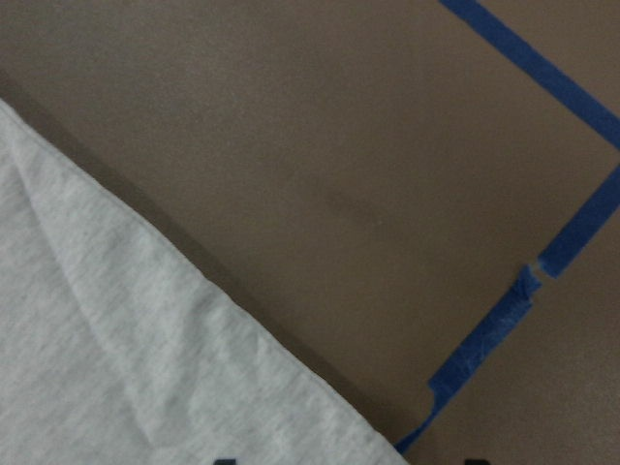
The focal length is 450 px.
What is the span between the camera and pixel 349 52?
0.18m

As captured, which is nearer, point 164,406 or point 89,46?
point 164,406

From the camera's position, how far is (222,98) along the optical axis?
179 millimetres

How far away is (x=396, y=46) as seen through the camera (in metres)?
0.18

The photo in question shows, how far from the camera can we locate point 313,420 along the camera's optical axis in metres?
0.16

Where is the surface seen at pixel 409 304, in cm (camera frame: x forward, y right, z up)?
(16.6, 3.6, -2.7)

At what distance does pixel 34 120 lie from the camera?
0.592 ft

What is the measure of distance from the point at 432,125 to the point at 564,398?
0.365 feet

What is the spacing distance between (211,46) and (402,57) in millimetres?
77

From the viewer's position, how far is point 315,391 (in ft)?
0.53

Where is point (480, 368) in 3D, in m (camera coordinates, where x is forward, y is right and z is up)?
(0.162, 0.061, -0.050)

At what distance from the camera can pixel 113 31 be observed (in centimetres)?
18.5

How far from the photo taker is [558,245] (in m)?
0.17

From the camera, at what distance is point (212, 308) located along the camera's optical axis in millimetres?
167

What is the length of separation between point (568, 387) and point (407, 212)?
8.5 centimetres

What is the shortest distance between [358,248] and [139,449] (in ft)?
0.35

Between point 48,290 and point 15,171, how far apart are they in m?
0.05

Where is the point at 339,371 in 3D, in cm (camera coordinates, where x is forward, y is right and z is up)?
(16.3, 1.0, -5.1)

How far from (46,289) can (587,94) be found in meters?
0.22
